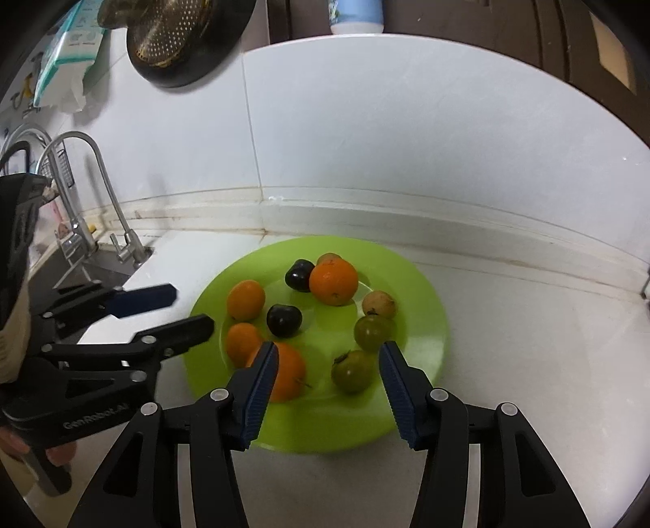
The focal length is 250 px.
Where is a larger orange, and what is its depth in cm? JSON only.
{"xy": [332, 279], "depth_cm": 20.2}
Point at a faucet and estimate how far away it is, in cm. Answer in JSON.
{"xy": [134, 248], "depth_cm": 31.4}
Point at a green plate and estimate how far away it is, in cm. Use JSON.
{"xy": [323, 420], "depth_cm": 13.9}
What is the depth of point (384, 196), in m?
0.273
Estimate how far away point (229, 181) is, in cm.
31.1
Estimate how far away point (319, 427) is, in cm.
13.5
